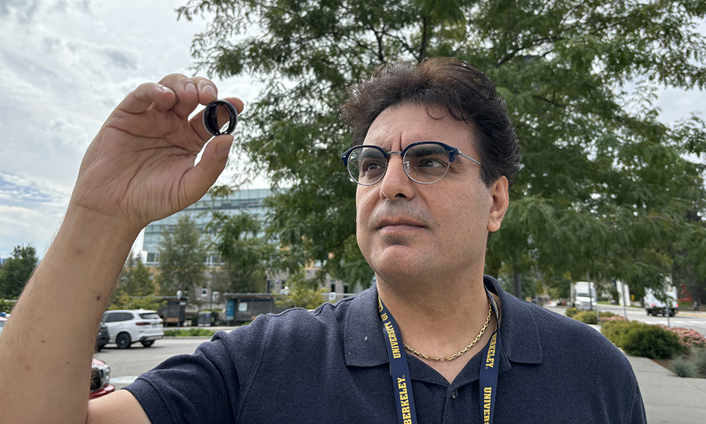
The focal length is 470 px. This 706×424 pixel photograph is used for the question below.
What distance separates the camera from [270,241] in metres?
8.29

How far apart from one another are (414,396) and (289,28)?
6642mm

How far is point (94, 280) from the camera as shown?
116cm

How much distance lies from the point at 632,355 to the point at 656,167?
36.3 ft

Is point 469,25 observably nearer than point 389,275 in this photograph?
No

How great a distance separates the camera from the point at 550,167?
625 cm

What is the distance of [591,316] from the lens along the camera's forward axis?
28734mm

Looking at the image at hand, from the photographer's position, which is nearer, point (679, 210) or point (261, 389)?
point (261, 389)

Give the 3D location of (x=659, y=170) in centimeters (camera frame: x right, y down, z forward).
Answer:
(368, -50, 563)

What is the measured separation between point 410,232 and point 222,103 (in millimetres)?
760

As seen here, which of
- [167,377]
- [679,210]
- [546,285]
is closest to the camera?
[167,377]

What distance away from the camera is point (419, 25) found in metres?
6.98

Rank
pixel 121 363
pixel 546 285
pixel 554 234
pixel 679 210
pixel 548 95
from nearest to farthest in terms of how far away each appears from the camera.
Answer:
pixel 554 234 < pixel 679 210 < pixel 548 95 < pixel 546 285 < pixel 121 363

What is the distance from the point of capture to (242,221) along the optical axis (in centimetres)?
735

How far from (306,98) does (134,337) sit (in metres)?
16.4

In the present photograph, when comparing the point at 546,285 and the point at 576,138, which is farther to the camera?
the point at 546,285

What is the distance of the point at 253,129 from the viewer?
25.4ft

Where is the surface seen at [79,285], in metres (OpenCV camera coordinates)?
(-0.66, 0.18, 1.14)

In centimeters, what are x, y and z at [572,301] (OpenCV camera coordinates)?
(2397, 973, 5100)

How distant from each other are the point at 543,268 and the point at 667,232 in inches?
61.8

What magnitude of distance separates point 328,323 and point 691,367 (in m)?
12.5

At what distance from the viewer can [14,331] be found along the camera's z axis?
3.56 ft

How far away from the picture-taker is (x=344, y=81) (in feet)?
24.3
